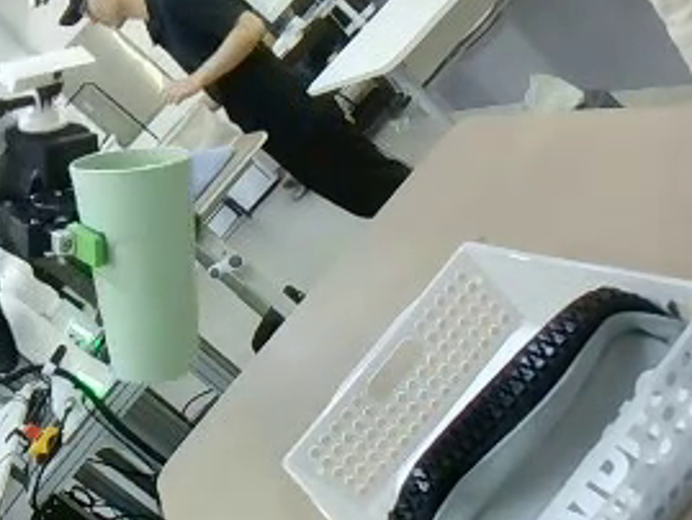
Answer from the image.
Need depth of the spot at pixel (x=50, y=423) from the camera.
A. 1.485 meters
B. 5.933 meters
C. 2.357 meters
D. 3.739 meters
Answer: C.
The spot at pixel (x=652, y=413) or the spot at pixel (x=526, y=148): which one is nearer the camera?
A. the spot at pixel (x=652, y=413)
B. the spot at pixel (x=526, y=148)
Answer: A.
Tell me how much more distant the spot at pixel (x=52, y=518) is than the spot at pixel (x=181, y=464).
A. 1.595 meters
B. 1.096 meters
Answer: B.
